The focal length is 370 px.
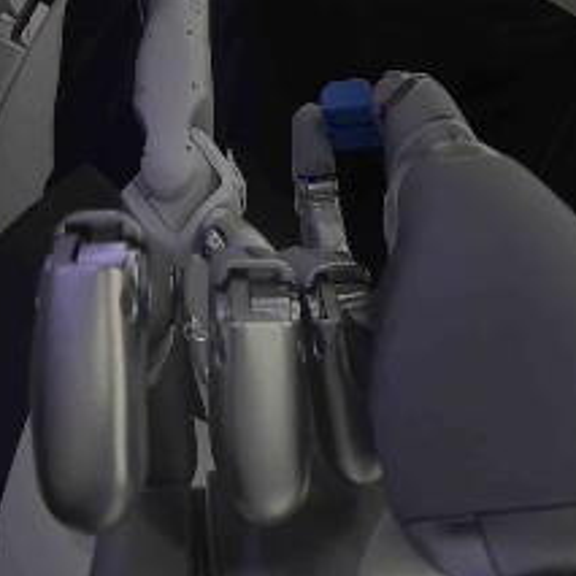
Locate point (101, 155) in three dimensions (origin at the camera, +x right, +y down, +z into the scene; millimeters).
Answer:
(-610, -307, 1087)

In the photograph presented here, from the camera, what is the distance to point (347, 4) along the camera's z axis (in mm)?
966

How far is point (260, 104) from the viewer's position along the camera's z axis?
38.45 inches

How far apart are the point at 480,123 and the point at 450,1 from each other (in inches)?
14.11

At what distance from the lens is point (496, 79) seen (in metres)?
0.852

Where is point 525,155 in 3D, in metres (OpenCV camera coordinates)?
(0.644, -0.281, 0.818)

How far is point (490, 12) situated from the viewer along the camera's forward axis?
859mm

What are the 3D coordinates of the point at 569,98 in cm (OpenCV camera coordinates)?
(79.8, -42.5, 76.7)

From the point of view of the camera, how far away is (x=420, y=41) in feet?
3.009

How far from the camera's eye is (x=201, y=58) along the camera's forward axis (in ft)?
1.211

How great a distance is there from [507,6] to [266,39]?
0.772 meters

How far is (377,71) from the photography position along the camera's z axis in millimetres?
939

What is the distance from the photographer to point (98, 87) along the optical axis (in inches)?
42.82

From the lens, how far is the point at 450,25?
0.896 meters

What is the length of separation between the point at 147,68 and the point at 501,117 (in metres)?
0.914
